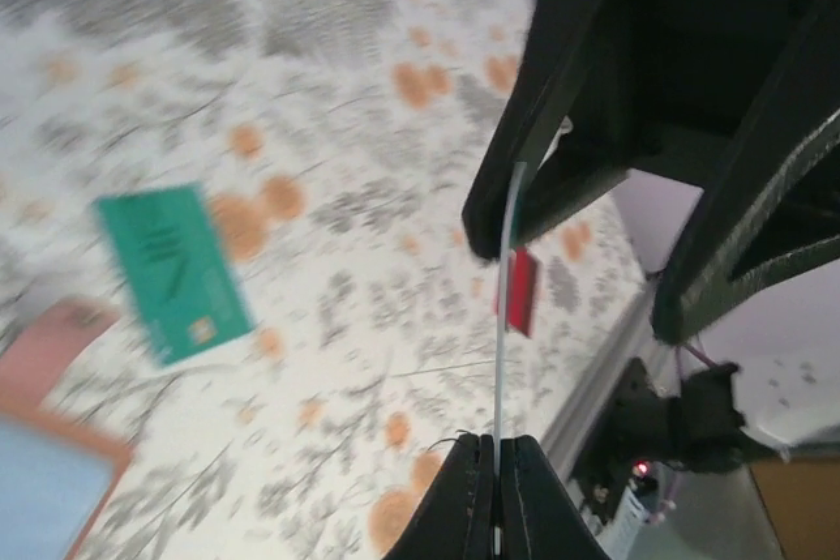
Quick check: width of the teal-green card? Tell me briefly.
Maybe 4.7 cm.
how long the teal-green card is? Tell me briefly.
8.4 cm or so.
